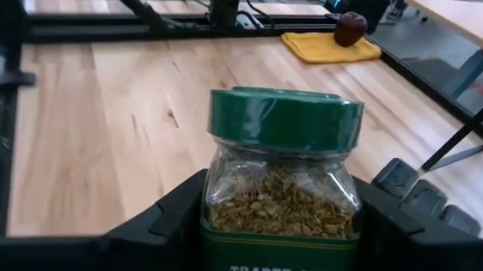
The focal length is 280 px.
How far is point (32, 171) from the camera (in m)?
0.297
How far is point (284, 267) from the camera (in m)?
0.067
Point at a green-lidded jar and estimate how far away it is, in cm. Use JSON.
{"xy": [282, 225], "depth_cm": 6.8}
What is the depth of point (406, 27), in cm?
343.7
